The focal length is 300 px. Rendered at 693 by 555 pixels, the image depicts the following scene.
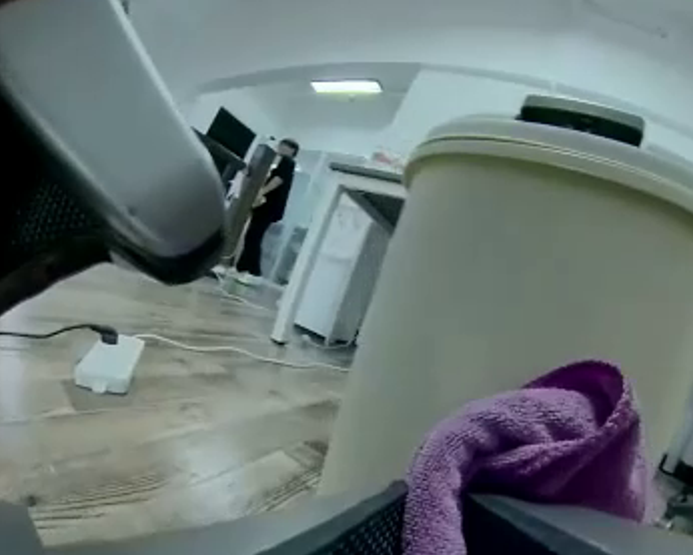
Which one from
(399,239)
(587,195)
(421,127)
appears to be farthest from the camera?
(421,127)

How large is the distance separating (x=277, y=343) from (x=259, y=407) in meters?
0.621

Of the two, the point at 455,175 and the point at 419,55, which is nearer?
the point at 455,175

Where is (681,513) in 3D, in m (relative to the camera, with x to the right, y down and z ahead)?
(0.719, 0.509, 0.269)

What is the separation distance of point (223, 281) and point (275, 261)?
1.313m

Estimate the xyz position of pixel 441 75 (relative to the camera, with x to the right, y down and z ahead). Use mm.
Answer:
(622, -1563, 2092)

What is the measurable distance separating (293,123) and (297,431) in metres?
4.809

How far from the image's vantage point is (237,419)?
0.515m

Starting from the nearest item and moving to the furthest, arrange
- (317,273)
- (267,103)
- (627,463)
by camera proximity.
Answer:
1. (627,463)
2. (317,273)
3. (267,103)

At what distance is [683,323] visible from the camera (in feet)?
0.261

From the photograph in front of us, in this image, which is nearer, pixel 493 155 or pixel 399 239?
pixel 493 155

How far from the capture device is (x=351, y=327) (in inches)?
69.66

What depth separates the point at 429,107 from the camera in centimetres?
204.9

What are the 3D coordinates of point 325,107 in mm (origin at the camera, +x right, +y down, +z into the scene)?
(-386, -2444, 4342)

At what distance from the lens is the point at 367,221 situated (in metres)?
1.642

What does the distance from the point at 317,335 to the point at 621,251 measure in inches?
63.33

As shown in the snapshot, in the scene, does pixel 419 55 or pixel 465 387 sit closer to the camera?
pixel 465 387

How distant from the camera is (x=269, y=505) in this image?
0.318 metres

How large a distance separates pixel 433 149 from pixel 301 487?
0.432 m

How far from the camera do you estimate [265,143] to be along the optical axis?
9.453 ft

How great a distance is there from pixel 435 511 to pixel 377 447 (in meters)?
0.075

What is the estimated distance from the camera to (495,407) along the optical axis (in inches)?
3.43

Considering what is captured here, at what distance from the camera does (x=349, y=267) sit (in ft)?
5.341
